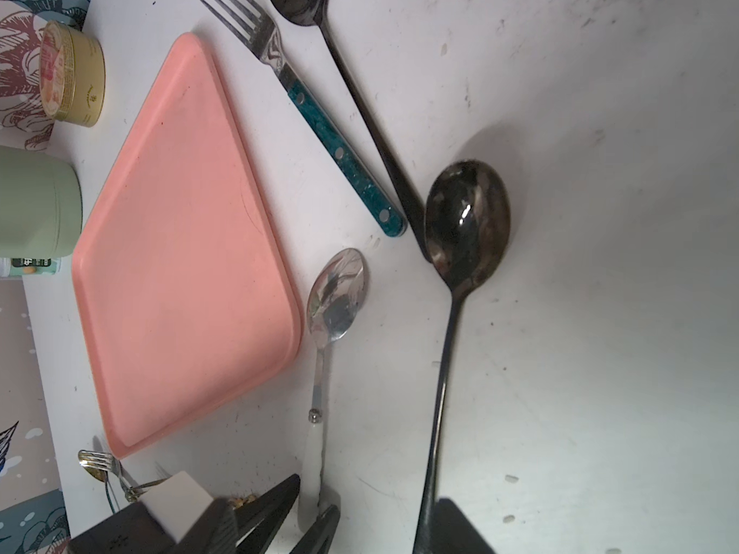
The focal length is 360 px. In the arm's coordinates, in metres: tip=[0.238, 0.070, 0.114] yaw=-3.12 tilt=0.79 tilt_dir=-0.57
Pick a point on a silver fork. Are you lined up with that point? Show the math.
Silver fork: at (255, 29)
Going straight down, the gripper lands at: (474, 412)
Error right in the image ≈ -0.153 m
Error up in the image ≈ 0.224 m
Image right, in the arm's axes = (cos(yaw), sin(yaw)) = (cos(-3.12), sin(-3.12)) = (-1.000, -0.022)
Image up, in the arm's axes = (-sin(yaw), cos(yaw)) = (0.022, -1.000)
Move = error right × image right + error up × image up = -0.153 × (-1.000, -0.022) + 0.224 × (0.022, -1.000) = (0.158, -0.221) m
Target = tip + move = (0.238, 0.070) + (0.158, -0.221) = (0.396, -0.151) m
Distance to move = √(0.158² + (-0.221)²) = 0.272 m
Lined up (within 0.02 m)? 0.272 ≥ 0.02, so no
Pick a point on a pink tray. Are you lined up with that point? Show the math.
Pink tray: at (187, 302)
Going straight down, the gripper lands at: (474, 412)
Error right in the image ≈ -0.262 m
Error up in the image ≈ 0.043 m
Image right, in the arm's axes = (cos(yaw), sin(yaw)) = (cos(-3.12), sin(-3.12)) = (-1.000, -0.022)
Image up, in the arm's axes = (-sin(yaw), cos(yaw)) = (0.022, -1.000)
Move = error right × image right + error up × image up = -0.262 × (-1.000, -0.022) + 0.043 × (0.022, -1.000) = (0.263, -0.037) m
Target = tip + move = (0.238, 0.070) + (0.263, -0.037) = (0.501, 0.033) m
Distance to move = √(0.263² + (-0.037)²) = 0.266 m
Lined up (within 0.02 m)? 0.266 ≥ 0.02, so no
